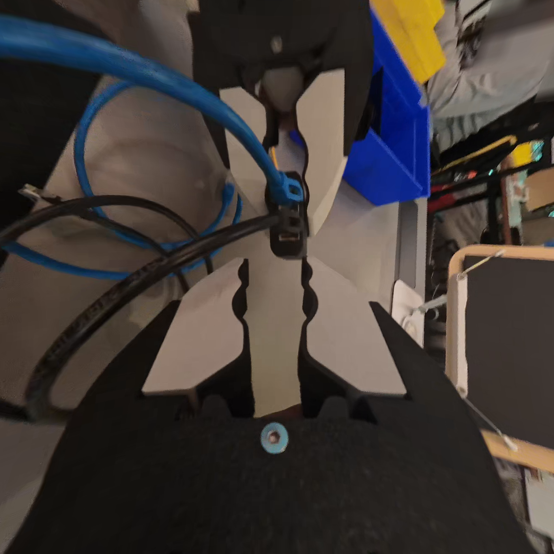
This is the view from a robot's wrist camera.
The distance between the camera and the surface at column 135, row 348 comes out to 2.9 in.
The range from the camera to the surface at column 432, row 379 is 2.6 in.
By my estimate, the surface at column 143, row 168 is 9.0 in from the camera.
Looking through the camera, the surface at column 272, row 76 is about 5.5 in away.
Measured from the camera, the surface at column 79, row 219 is 7.7 in away.
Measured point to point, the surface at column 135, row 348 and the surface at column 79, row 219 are 7.3 in apart.
